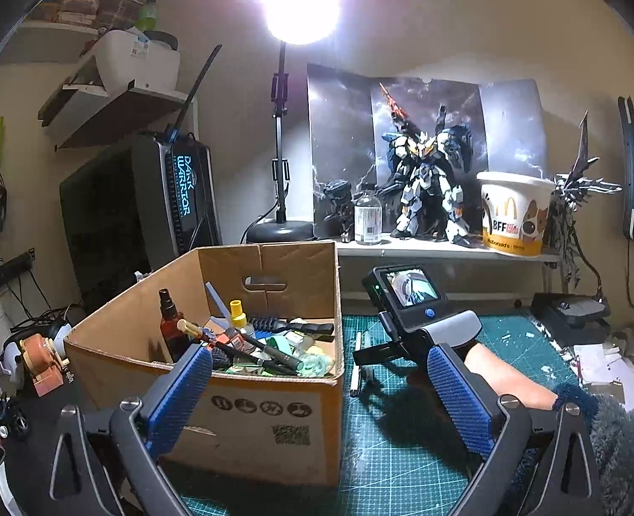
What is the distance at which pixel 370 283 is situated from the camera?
0.892 feet

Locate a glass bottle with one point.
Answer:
(367, 217)

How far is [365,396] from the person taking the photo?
0.991 feet

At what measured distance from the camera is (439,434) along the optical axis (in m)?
0.22

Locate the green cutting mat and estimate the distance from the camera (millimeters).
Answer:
[388, 454], 211 millimeters

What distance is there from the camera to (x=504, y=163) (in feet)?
1.55

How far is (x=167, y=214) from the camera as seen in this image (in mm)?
434

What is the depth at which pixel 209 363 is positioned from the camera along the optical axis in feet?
0.35

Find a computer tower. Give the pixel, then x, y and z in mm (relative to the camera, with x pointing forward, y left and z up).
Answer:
[173, 196], at (442, 278, 121)

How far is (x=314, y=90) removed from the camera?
0.47m

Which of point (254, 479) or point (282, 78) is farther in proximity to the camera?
point (282, 78)

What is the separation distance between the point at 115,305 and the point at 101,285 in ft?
1.54

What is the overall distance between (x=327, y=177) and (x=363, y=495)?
1.692 feet

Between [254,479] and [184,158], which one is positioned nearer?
[254,479]

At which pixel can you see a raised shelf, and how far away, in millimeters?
(447, 251), 435 millimeters

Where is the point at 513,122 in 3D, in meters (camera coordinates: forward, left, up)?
(0.418, -0.456, 0.327)

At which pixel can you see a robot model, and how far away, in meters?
(427,184), 0.450 meters

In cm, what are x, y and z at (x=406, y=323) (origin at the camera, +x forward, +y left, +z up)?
(22.3, -8.2, -5.9)

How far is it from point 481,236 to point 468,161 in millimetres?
157

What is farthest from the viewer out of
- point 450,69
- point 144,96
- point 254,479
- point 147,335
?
point 450,69

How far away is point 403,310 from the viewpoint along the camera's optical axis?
0.777 feet

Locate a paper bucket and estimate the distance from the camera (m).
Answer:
(515, 213), 0.358 m

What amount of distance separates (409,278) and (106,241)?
65.5cm
